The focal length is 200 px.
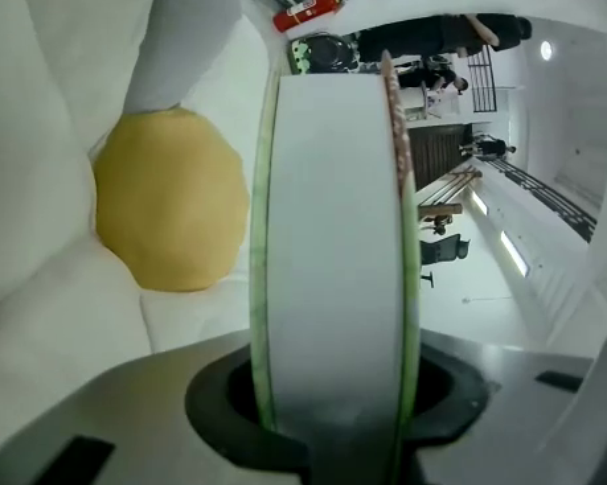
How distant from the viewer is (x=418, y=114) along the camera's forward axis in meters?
2.69

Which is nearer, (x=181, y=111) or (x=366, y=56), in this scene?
(x=181, y=111)

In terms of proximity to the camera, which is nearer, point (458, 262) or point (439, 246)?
point (439, 246)

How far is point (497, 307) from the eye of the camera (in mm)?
2439

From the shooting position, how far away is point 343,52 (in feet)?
3.18

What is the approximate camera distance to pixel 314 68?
3.430ft

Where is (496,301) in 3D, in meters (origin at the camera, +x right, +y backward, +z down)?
(3.320, -2.514, 1.150)

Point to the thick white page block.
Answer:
(331,255)

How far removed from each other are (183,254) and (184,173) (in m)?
0.17

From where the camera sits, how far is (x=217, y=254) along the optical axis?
1.507 feet

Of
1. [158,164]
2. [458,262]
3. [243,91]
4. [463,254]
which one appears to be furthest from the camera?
[458,262]

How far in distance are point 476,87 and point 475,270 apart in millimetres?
6391

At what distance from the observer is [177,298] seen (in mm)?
353

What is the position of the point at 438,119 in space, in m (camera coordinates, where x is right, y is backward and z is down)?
(2.108, -2.385, -1.960)

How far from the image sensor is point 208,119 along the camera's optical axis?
41.8 centimetres

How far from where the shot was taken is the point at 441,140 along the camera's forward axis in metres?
3.88

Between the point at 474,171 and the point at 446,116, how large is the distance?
3.13m

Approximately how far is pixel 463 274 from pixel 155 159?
459.6 cm
